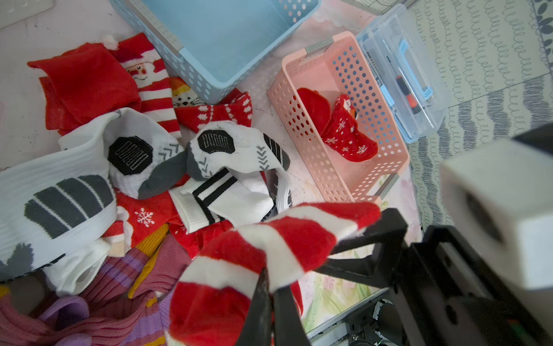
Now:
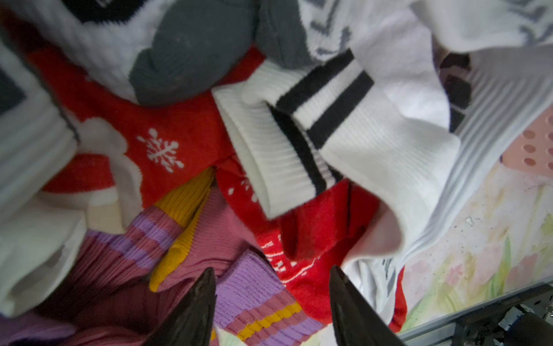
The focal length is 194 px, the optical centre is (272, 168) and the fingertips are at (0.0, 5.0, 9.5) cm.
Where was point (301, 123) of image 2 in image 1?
[200, 198]
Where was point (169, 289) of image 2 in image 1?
[139, 296]
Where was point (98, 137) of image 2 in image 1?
[120, 213]
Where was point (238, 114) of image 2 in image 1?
[179, 198]
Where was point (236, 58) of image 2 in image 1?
[179, 178]
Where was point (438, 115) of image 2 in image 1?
[263, 190]
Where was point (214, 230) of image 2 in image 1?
[167, 255]
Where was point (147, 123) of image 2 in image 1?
[140, 206]
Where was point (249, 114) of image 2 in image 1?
[183, 197]
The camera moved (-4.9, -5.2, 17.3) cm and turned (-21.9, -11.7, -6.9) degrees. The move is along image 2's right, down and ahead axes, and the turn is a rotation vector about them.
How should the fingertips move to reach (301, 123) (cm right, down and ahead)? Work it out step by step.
Match in image 1: (200, 198)
Lens distortion: small
With the camera's turn undone = (200, 198) rotated by (21.9, 11.7, 6.9) degrees = (243, 117)
Shift in x = 243 - 301 = -58 px
Pixels from centre = 243 - 272 = -29 px
Depth = (focal length · move right - pixels from centre · move ahead) / shift = (194 · (-4.9) - (-29) · 17.3) / (-58) = (-950.6 - (-501.7)) / (-58) = -448.9 / (-58) = 7.7 cm
Right of the camera = (x - centre x) · depth / focal length = (301 - 272) · 7.7 / 194 = 1.2 cm
Down from the camera = (y - centre y) · depth / focal length = (123 - 168) · 7.7 / 194 = -1.8 cm
From the fingertips = (right, down, depth) - fingertips = (1.2, -1.8, 7.7) - (0.0, 5.0, 9.5) = (1.2, -6.8, -1.8) cm
If I closed now, would that point be between the fingertips? no
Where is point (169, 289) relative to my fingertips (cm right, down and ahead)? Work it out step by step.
Match in image 1: (139, 296)
Lens distortion: small
With the camera's turn undone = (139, 296) rotated by (21.9, 11.7, 6.9) degrees = (196, 190)
Shift in y = 190 - 289 = -99 px
Pixels from centre = 190 - 168 = 22 px
Depth = (focal length · move down - pixels from centre · move ahead) / shift = (194 · (-5.2) - 22 · 17.3) / (-99) = (-1008.8 - 380.6) / (-99) = -1389.4 / (-99) = 14.0 cm
Right of the camera ≈ -7.5 cm
Down from the camera ≈ 8.2 cm
From the fingertips = (right, down, depth) - fingertips = (-7.5, 8.2, 14.0) - (0.0, 5.0, 9.5) = (-7.5, 3.2, 4.5) cm
If I closed now, would that point be between the fingertips? no
